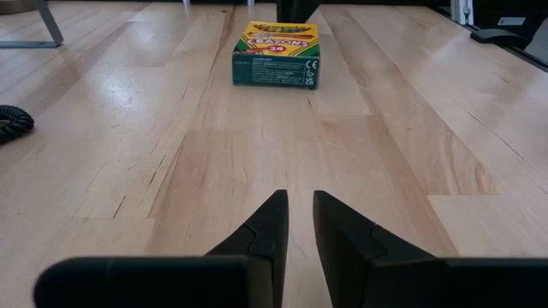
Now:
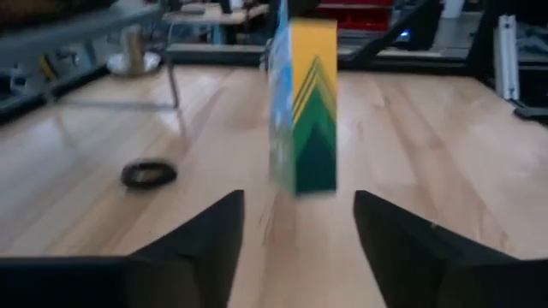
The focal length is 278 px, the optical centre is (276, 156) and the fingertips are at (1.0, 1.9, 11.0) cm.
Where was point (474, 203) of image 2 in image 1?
[440, 130]
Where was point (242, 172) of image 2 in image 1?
[138, 115]
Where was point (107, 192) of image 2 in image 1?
out of view
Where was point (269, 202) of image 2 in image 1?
[169, 150]
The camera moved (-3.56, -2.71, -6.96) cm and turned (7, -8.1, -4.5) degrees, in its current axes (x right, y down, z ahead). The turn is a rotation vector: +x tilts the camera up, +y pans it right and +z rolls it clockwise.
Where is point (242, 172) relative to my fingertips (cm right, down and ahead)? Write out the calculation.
In image 1: (138, 115)
Lens distortion: small
With the camera's turn undone = (138, 115) rotated by (-7, 8.1, 4.5) degrees = (187, 142)
Disparity in x = 187 - 242 = -55 px
Pixels from centre = 187 - 276 = -89 px
Depth = (focal length · move right - pixels from centre · move ahead) / disparity = (278 · (-3.56) - (-89) · (-6.96)) / (-55) = (-989.68 - 619.44) / (-55) = -1609.12 / (-55) = 29.3 cm
Right of the camera = (x - centre x) · depth / focal length = (242 - 276) · 29.3 / 278 = -3.6 cm
Down from the camera = (y - centre y) · depth / focal length = (172 - 156) · 29.3 / 278 = 1.7 cm
Offset = (right, down, depth) - fingertips = (-3.6, 1.7, 29.3) - (1.0, 1.9, 11.0) = (-4.6, -0.2, 18.3) cm
Between the fingers? no
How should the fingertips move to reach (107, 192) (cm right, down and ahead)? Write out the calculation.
In image 1: out of view, so can't triangulate
Estimated depth ≈ 26.1 cm
Right of the camera = (x - centre x) · depth / focal length = (107 - 276) · 26.1 / 278 = -15.9 cm
Down from the camera = (y - centre y) · depth / focal length = (192 - 156) · 26.1 / 278 = 3.4 cm
Offset = (right, down, depth) - fingertips = (-15.9, 3.4, 26.1) - (1.0, 1.9, 11.0) = (-16.9, 1.5, 15.1) cm
Between the fingers? no
